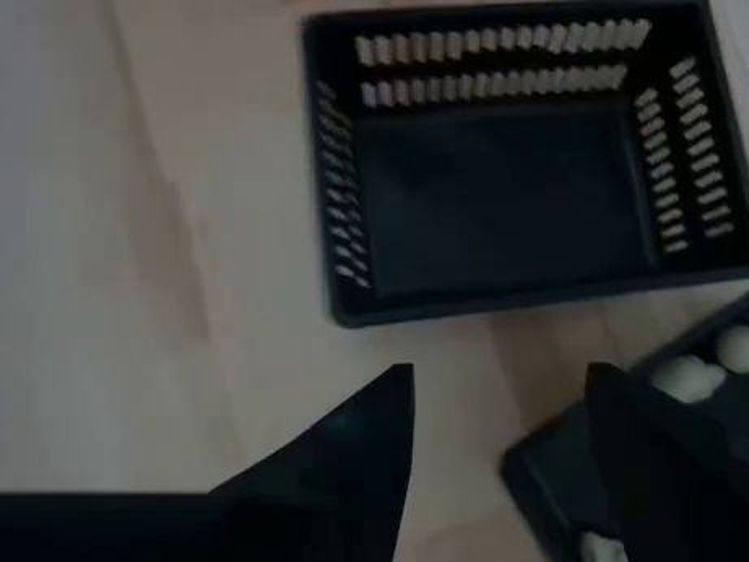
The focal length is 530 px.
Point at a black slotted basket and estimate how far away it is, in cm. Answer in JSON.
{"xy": [533, 172], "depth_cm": 24.0}
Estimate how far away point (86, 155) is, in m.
0.225
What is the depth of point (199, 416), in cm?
21.2
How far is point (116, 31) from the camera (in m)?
0.236
